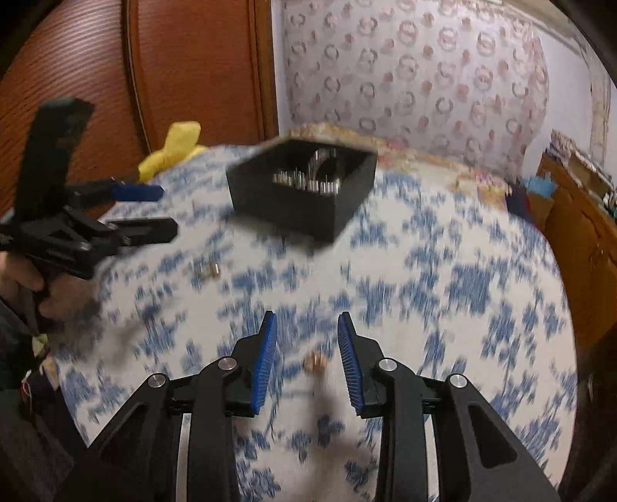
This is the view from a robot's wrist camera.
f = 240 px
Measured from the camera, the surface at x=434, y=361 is fourteen centimetres away.
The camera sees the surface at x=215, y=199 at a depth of thirty centimetres.
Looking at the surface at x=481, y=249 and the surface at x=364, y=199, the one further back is the surface at x=364, y=199.
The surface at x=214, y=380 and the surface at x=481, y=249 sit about twenty-eight centimetres from each other.
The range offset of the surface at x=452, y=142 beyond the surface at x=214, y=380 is one hundred forty-six centimetres.
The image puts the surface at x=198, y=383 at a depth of seven centimetres.
